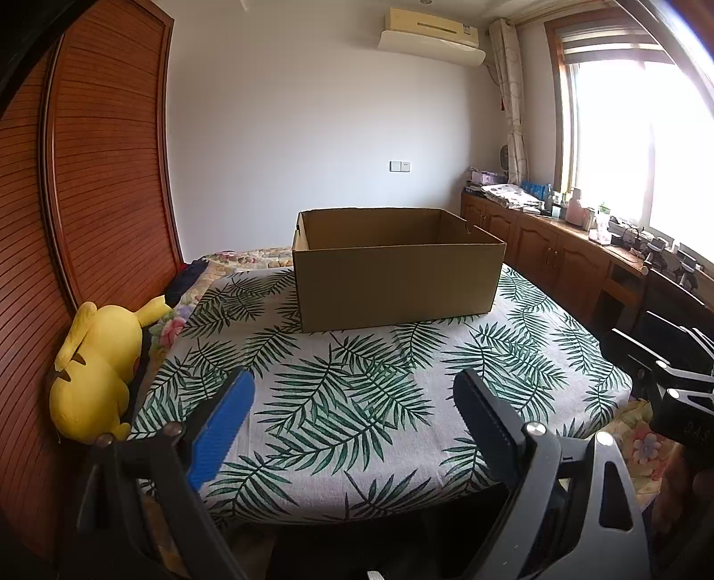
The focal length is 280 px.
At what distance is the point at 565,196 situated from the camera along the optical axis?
1.401m

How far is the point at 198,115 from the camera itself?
153.9cm

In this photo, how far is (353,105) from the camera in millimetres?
1737

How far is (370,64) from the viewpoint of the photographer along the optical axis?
1.564 meters

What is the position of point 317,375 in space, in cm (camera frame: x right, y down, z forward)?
(-4.3, 9.1, 30.5)

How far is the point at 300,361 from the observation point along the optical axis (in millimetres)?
326

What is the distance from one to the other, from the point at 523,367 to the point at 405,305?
0.610ft

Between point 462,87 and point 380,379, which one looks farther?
point 462,87

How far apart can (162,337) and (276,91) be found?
1919 mm

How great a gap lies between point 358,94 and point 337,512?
7.562 feet

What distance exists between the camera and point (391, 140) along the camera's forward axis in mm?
1919

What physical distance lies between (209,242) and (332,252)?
2.182 meters

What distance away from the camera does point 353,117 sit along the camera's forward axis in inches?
70.32

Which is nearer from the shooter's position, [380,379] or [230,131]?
[380,379]

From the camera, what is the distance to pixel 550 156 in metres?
1.445

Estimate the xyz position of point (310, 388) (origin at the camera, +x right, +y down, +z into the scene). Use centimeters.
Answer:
(-4.9, 10.2, 28.7)

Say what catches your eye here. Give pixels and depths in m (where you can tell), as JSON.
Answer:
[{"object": "leaf-print cloth", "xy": [357, 401], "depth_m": 0.273}, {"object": "open brown cardboard box", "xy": [396, 285], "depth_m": 0.358}, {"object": "yellow plush toy", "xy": [98, 370]}, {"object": "wooden wardrobe", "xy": [89, 179]}]

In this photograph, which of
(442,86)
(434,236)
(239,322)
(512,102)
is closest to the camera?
(239,322)
